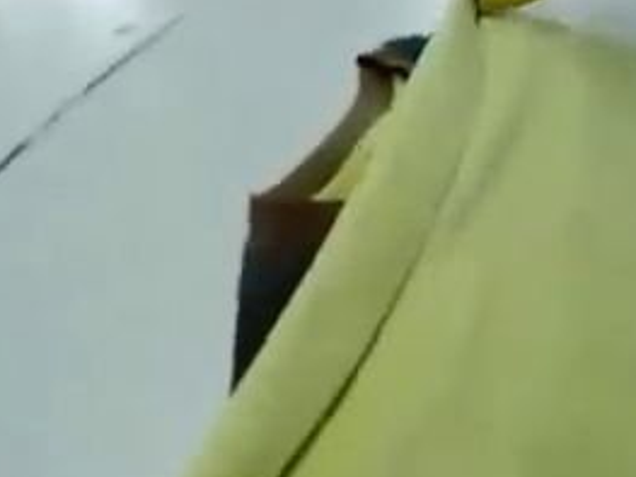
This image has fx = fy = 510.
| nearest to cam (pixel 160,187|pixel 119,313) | pixel 119,313 |
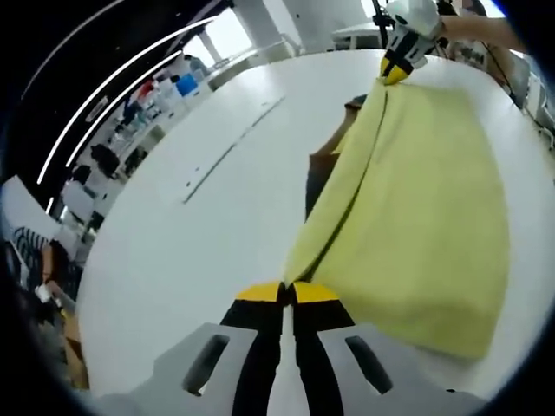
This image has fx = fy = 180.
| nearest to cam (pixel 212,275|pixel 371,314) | pixel 371,314 |
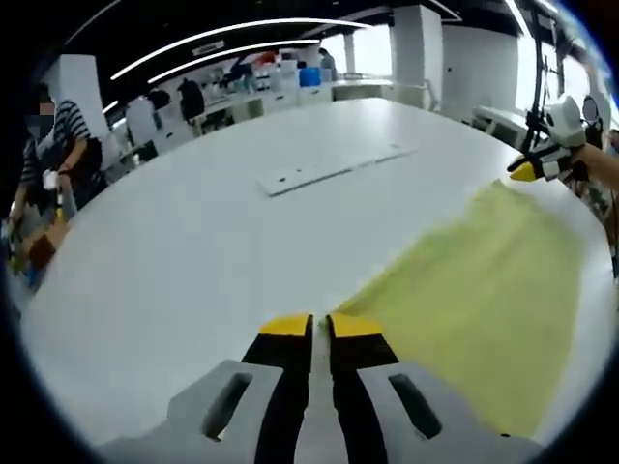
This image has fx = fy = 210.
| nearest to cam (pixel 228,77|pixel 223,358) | pixel 223,358 |
